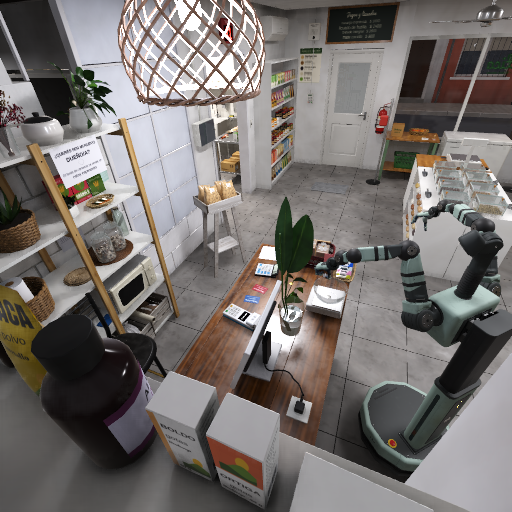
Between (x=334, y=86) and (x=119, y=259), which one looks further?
(x=334, y=86)

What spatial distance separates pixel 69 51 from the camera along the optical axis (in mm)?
1891

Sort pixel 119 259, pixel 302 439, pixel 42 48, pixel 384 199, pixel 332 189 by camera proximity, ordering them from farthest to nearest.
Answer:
pixel 332 189 > pixel 384 199 > pixel 42 48 > pixel 119 259 > pixel 302 439

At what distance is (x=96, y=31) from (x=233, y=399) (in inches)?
106.27

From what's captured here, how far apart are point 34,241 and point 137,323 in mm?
1262

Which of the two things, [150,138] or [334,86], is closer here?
[150,138]

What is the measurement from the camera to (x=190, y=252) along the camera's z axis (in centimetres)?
374.4

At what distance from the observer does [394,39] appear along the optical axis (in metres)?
4.73

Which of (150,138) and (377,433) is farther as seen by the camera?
(150,138)

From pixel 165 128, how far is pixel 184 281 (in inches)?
64.38

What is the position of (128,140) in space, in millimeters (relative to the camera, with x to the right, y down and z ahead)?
(-836, -758, 1891)

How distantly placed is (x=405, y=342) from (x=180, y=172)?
2.85m

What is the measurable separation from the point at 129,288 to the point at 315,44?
538.8cm

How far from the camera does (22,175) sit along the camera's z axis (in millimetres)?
1771

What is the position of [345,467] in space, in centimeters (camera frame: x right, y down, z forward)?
(8.9, 21.1, 28.8)

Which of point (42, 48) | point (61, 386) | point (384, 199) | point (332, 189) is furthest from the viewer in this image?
point (332, 189)

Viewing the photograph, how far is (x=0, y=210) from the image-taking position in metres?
1.49

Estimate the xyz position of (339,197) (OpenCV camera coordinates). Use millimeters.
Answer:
(1446, -1013, 4990)

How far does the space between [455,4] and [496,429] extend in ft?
20.07

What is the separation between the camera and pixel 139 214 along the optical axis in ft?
9.03

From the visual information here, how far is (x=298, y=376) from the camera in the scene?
49.21 inches

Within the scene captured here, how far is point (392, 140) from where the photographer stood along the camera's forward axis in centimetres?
556.1

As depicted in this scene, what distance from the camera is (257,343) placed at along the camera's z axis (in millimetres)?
1096
